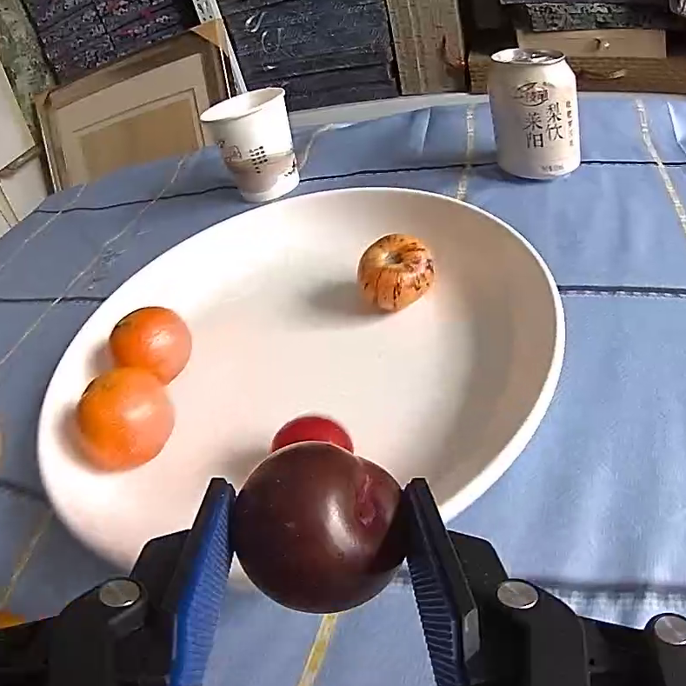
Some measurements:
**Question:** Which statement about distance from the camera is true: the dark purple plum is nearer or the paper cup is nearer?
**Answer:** the dark purple plum is nearer

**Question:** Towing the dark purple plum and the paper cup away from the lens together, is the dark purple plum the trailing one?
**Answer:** yes

